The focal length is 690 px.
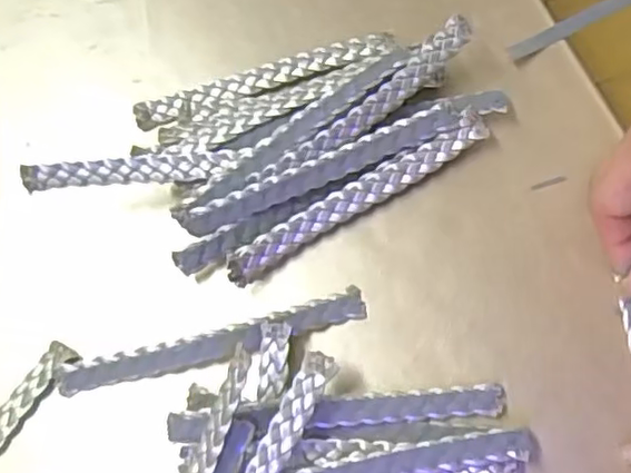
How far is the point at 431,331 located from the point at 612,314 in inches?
3.14

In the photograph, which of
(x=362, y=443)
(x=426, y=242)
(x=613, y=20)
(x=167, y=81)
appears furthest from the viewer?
(x=613, y=20)

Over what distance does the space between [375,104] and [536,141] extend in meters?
0.081

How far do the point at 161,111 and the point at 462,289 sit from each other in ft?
0.577

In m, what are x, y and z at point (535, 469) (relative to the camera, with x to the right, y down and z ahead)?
(0.089, 0.094, 0.272)

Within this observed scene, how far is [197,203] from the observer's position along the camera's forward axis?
32.6 cm

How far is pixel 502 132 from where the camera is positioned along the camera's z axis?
0.330 m

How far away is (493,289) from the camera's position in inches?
11.96

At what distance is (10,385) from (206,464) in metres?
0.105

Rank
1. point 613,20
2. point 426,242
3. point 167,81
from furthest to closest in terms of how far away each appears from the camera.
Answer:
point 613,20 > point 167,81 > point 426,242

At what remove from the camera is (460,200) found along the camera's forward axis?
1.053 ft

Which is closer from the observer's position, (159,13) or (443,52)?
(443,52)

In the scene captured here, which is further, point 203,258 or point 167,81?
point 167,81

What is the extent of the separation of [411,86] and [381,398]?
0.476 feet

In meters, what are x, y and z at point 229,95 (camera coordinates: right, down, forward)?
(-0.042, -0.071, 0.357)

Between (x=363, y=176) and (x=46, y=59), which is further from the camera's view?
(x=46, y=59)

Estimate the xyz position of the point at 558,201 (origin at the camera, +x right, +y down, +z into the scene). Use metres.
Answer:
(0.113, -0.016, 0.313)

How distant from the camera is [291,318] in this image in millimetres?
305

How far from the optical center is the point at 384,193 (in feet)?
1.057

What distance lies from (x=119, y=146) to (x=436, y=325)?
179 millimetres

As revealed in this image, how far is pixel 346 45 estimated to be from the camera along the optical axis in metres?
0.357

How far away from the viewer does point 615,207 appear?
269mm

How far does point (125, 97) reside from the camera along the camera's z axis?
0.368 meters
